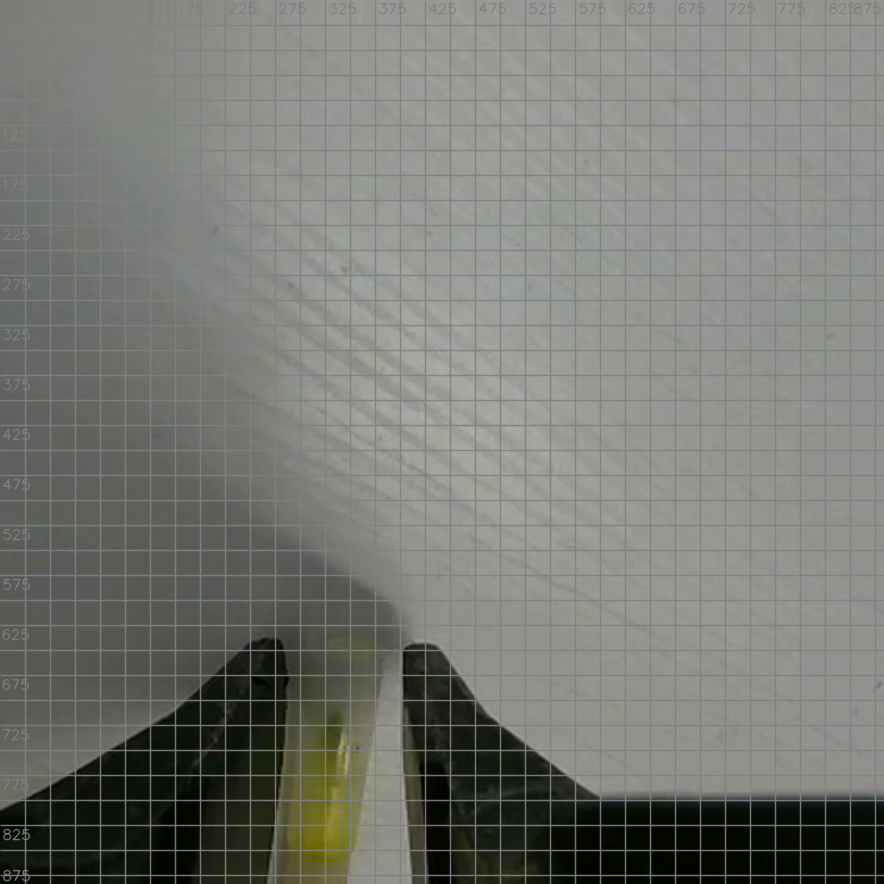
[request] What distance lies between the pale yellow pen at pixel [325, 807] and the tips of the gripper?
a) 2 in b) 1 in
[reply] b)
